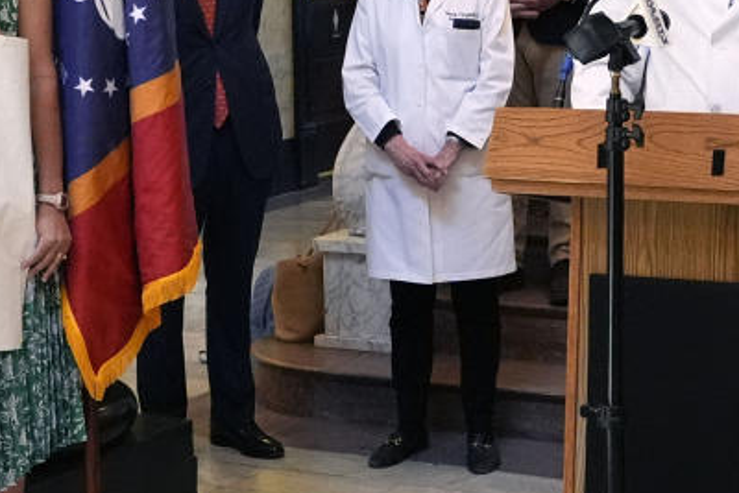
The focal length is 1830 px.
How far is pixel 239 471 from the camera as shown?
5.15 meters

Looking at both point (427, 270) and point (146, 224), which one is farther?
point (427, 270)

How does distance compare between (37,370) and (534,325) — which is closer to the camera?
(37,370)

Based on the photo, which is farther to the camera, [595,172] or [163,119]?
[163,119]

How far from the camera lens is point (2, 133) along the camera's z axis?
346 centimetres

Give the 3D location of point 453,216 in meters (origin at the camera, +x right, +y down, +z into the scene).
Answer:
(0.23, -0.08, 5.00)

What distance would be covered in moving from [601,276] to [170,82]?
3.91ft

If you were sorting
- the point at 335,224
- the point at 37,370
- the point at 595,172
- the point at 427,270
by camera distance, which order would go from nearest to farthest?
the point at 595,172
the point at 37,370
the point at 427,270
the point at 335,224

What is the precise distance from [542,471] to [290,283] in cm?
114

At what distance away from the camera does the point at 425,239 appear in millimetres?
5000

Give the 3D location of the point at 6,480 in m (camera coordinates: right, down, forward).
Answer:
(-0.71, 0.46, 3.61)

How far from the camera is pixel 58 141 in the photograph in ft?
11.9

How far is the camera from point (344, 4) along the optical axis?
35.6ft

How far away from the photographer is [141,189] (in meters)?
3.71

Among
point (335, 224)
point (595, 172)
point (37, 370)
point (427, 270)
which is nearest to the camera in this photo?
point (595, 172)

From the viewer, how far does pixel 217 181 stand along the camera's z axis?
505 cm

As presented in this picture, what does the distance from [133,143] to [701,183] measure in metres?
1.39

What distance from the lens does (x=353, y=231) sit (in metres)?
5.80

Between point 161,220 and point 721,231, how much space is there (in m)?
1.32

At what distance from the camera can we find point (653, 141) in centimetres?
275

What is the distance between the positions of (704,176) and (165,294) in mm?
1401

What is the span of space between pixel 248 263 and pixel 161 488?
3.07 feet

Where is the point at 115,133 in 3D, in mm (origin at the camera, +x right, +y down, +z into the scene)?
(-509, -226, 3665)
